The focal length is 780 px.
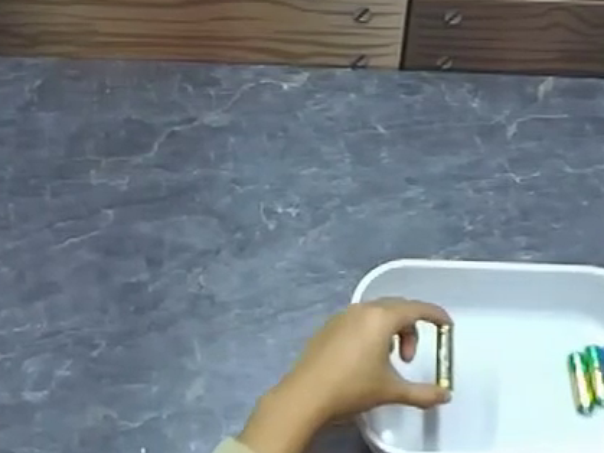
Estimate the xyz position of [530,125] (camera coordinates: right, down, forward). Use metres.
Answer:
(0.241, -0.107, 0.811)

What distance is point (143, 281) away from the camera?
2.352 ft

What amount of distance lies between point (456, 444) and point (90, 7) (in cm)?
55.8

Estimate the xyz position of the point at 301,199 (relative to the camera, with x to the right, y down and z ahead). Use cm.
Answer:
(0.0, -2.7, 76.1)

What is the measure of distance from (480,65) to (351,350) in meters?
0.440

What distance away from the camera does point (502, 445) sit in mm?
623

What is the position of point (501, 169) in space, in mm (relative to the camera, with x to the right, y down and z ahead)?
(201, -58, 777)

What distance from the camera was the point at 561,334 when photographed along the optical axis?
2.176 ft

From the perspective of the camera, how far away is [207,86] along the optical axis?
2.760 ft

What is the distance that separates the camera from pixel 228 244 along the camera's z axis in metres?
0.733

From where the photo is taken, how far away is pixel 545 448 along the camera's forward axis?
2.023 ft

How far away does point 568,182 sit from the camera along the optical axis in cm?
77.0

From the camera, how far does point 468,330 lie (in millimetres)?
665

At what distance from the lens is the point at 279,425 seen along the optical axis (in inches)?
19.67
